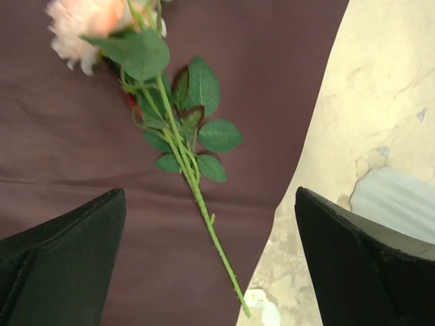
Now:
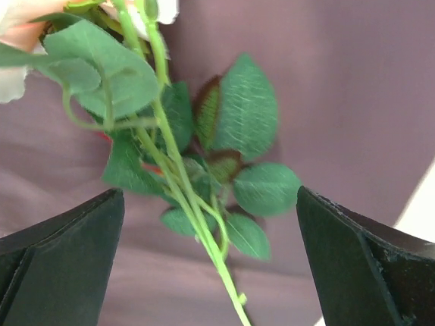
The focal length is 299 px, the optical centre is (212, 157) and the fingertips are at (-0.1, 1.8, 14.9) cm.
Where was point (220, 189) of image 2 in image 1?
[191, 136]
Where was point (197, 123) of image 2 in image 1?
[174, 95]
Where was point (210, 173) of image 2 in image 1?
[184, 126]
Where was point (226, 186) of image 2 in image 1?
[195, 134]
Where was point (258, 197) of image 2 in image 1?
[214, 141]
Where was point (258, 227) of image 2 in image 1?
[217, 161]
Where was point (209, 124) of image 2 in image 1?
[183, 93]
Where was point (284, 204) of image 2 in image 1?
[230, 145]
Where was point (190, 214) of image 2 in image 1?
[176, 152]
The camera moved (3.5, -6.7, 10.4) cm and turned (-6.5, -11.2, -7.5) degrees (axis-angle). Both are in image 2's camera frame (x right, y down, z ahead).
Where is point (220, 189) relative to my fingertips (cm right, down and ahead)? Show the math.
In image 1: (191, 136)
Lens distortion: small
Corrected for the turn = (191, 136) rotated by (6.5, 11.2, 7.5) degrees = (255, 102)
Parallax in y = 102 - 189 = -87 px
Pixels from centre = 102 - 157 = -55 px
Depth = (focal length * move down - pixels from centre * move ahead) / parallax = (299 * (-6.7) - (-55) * 10.4) / (-87) = (-2003.3 - (-572)) / (-87) = -1431.3 / (-87) = 16.5 cm
Right of the camera = (x - centre x) * depth / focal length = (220 - 212) * 16.5 / 299 = 0.4 cm
Down from the camera = (y - centre y) * depth / focal length = (189 - 157) * 16.5 / 299 = 1.8 cm
Offset = (right, down, depth) - fingertips = (0.4, 1.8, 16.5) - (-0.1, 1.8, 14.9) = (0.5, 0.0, 1.6) cm
Between the fingers? maybe
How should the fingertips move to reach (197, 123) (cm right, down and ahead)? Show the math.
In image 1: (174, 95)
Lens distortion: small
Corrected for the turn = (174, 95) rotated by (6.5, 11.2, 7.5) degrees = (243, 58)
Parallax in y = 58 - 123 = -65 px
Pixels from centre = 58 - 157 = -99 px
Depth = (focal length * move down - pixels from centre * move ahead) / parallax = (299 * (-6.7) - (-99) * 10.4) / (-65) = (-2003.3 - (-1029.6)) / (-65) = -973.7 / (-65) = 15.0 cm
Right of the camera = (x - centre x) * depth / focal length = (197 - 212) * 15.0 / 299 = -0.8 cm
Down from the camera = (y - centre y) * depth / focal length = (123 - 157) * 15.0 / 299 = -1.7 cm
Offset = (right, down, depth) - fingertips = (-0.8, -1.7, 15.0) - (-0.1, 1.8, 14.9) = (-0.7, -3.5, 0.1) cm
Between the fingers? no
